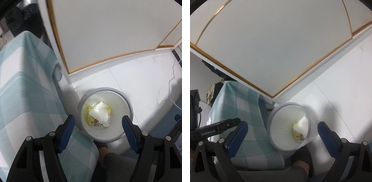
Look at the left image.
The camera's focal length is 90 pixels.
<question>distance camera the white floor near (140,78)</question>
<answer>59.4 centimetres</answer>
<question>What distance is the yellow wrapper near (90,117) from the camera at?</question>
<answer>46.5 centimetres</answer>
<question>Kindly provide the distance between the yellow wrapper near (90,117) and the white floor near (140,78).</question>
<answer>48.3 centimetres</answer>
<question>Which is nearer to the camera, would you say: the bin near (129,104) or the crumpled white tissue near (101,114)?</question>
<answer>the bin</answer>
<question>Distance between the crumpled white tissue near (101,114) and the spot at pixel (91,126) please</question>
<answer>8.7 centimetres</answer>
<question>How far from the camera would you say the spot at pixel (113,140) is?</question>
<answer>25.5 centimetres</answer>
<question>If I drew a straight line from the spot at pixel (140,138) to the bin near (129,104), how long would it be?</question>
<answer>25.6 centimetres</answer>
